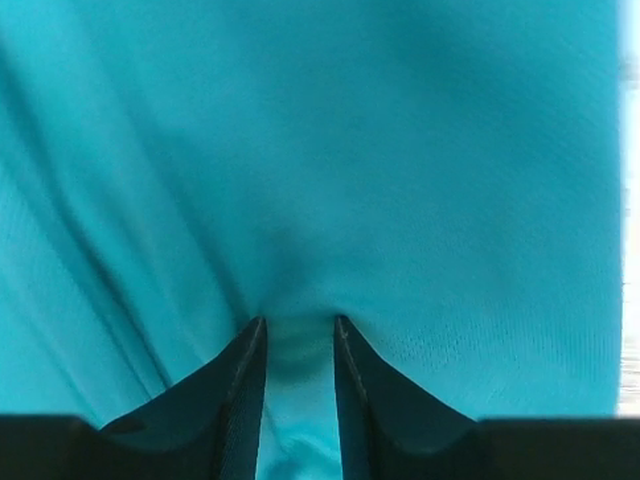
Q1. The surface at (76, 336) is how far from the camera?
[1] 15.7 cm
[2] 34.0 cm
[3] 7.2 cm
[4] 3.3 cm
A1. 1

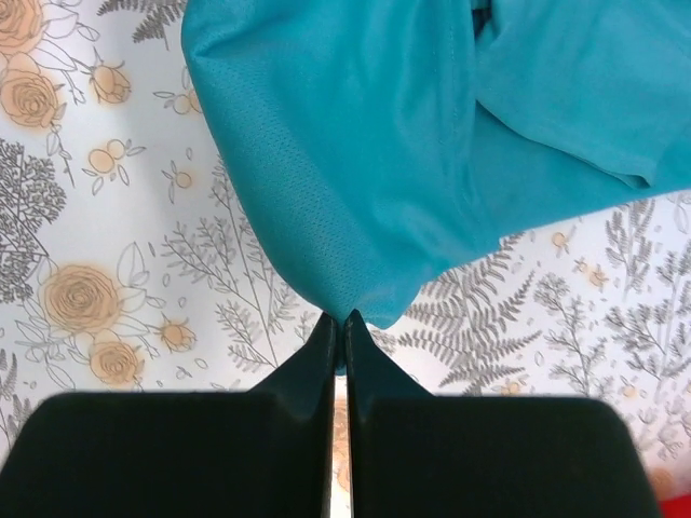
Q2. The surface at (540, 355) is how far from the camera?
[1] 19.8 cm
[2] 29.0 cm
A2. 2

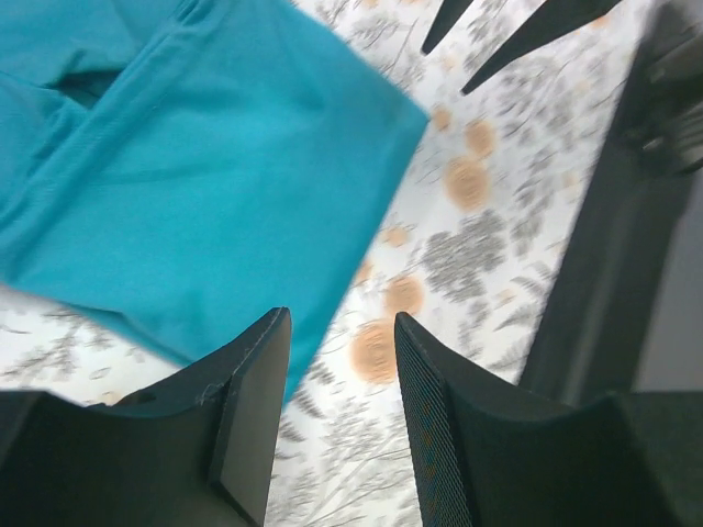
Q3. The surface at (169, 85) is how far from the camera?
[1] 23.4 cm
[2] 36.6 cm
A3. 1

